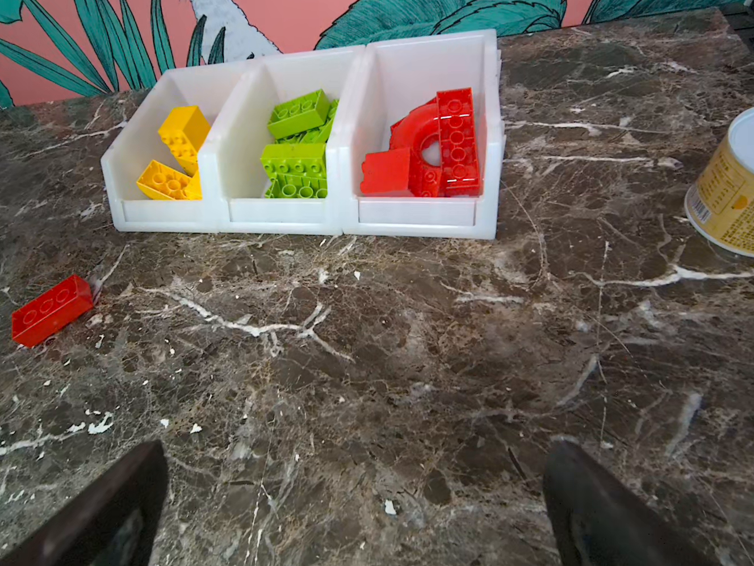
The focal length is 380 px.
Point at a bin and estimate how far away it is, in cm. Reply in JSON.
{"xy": [418, 218], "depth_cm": 30.0}
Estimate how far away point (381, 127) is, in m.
0.378
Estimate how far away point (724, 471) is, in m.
0.206
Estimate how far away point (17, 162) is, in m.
0.568
